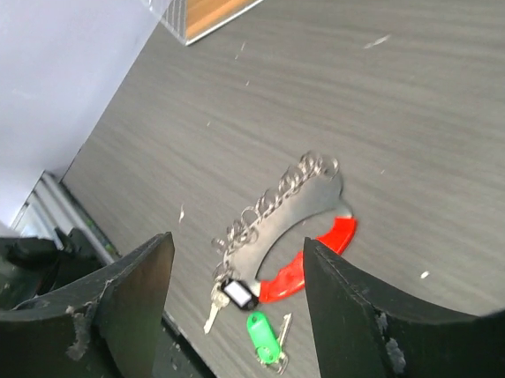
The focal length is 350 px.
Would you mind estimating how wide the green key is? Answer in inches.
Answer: 0.9
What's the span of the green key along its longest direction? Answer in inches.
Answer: 1.9
